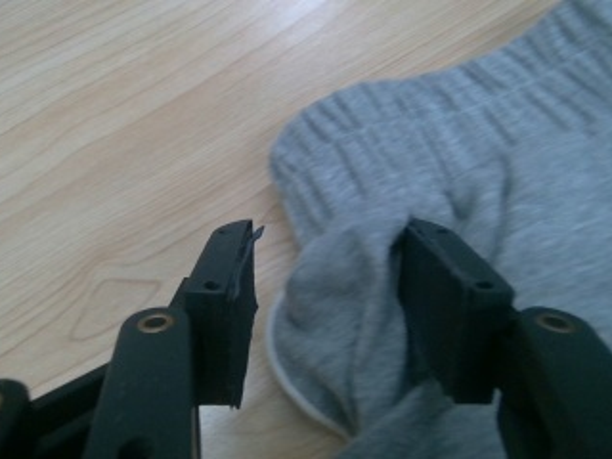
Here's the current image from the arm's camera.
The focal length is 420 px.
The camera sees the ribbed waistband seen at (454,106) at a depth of 125 mm.
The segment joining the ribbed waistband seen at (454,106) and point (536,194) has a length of 39 mm.
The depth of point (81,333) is 124 mm.
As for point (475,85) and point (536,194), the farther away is point (475,85).
